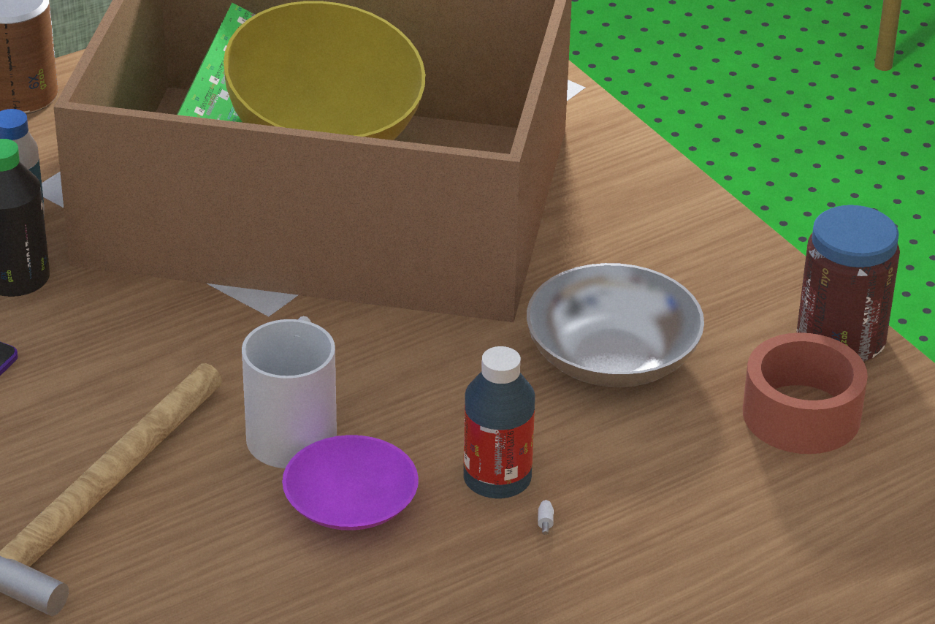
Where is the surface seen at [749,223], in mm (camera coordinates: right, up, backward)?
(257, 80, -2340)

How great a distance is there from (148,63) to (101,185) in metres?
0.24

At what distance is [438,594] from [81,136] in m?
0.53

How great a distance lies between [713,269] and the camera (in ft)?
7.50

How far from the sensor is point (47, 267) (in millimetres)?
2250

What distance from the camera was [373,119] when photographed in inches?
90.05

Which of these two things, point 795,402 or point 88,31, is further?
point 88,31

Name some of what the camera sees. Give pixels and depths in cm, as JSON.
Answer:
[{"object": "mug", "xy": [288, 389], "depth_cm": 201.7}, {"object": "plug", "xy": [546, 516], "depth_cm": 201.2}]

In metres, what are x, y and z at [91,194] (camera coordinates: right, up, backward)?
(-0.326, 0.102, -2.219)

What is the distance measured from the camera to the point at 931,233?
3.71 meters

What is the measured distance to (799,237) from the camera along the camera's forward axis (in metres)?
3.70

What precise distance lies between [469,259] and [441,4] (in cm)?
30.9

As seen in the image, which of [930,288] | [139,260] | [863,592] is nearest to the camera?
[863,592]

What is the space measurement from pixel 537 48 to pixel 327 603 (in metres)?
0.67

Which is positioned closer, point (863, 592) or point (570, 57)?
point (863, 592)

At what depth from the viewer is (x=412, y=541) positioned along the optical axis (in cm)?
200.5

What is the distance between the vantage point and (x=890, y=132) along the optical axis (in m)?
3.91

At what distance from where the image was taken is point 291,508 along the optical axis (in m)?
2.03
